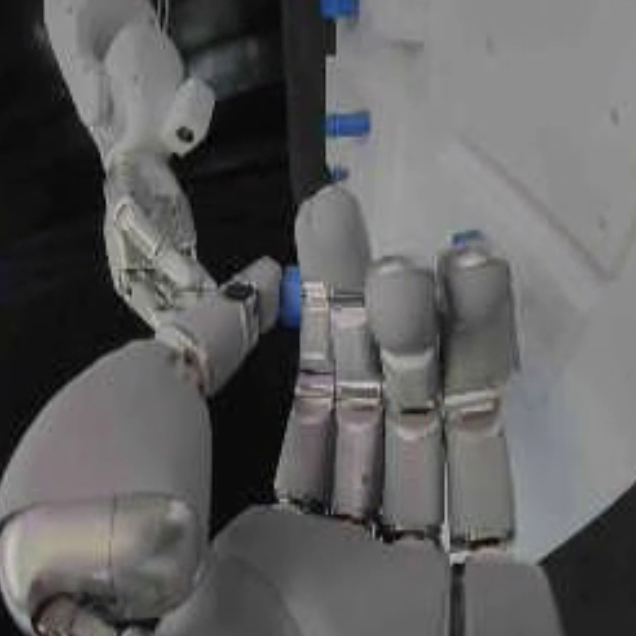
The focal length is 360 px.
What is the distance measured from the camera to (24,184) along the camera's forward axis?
95.3cm

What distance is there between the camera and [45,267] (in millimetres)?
1003

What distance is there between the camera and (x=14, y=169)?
90.4cm

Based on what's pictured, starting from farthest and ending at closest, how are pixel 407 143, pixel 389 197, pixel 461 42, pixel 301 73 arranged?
pixel 301 73 → pixel 389 197 → pixel 407 143 → pixel 461 42

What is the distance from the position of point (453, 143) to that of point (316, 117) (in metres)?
0.335

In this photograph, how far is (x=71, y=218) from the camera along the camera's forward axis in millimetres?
1099

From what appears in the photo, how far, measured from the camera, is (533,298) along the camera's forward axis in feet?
0.477

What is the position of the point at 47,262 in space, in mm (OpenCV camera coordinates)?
(-991, -163, 1016)

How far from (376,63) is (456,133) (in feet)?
0.387

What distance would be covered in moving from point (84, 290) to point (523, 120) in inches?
45.26

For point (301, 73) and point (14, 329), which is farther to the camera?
point (14, 329)

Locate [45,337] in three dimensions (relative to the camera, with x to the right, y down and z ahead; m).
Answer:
(-0.830, 0.054, 0.846)

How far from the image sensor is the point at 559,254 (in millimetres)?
129

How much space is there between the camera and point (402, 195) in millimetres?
260

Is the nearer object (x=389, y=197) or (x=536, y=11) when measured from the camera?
(x=536, y=11)

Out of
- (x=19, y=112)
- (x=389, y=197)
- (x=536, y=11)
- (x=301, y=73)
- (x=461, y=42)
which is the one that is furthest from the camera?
(x=19, y=112)

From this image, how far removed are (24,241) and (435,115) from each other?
1.556m

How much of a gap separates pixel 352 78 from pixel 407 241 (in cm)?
14.2

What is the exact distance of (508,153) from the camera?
0.145 meters

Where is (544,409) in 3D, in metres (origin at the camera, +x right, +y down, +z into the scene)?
(0.111, 0.036, 0.151)

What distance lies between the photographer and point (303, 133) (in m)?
0.574

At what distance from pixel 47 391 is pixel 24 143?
2.423ft

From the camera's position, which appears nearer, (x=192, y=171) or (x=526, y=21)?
(x=526, y=21)
